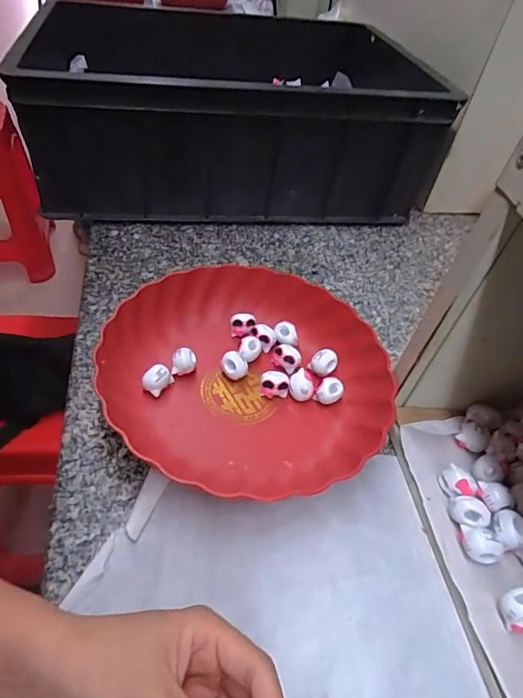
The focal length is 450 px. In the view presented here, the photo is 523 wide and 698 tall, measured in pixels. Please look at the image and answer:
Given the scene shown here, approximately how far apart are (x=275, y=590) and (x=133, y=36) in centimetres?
81.3

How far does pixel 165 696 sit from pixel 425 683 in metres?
0.171

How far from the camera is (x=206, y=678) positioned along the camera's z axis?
219mm

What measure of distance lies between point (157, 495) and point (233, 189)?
1.470ft

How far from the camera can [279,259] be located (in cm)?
56.9

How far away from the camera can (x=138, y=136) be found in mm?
520

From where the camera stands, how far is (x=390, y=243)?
633 mm

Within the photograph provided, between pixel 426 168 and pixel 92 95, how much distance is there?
1.469 feet

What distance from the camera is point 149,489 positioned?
331 millimetres

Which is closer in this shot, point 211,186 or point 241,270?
point 241,270

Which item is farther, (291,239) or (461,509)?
(291,239)

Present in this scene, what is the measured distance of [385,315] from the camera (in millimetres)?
519

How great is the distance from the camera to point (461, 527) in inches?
12.73

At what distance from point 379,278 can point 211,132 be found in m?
0.271

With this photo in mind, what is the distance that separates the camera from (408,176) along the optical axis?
2.072 feet

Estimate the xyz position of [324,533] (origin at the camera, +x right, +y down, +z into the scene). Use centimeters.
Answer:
(4.4, 13.2, 32.7)

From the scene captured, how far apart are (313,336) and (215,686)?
0.304 meters

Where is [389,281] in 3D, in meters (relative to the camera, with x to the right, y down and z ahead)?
(0.156, -0.084, 0.567)

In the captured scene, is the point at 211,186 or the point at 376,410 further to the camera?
the point at 211,186

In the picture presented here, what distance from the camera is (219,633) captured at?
0.702 feet

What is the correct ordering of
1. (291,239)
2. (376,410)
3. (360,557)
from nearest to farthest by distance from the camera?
(360,557)
(376,410)
(291,239)

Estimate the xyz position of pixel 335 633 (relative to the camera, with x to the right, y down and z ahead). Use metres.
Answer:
(0.045, 0.178, 0.287)

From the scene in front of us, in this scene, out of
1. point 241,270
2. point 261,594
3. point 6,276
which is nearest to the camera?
point 261,594
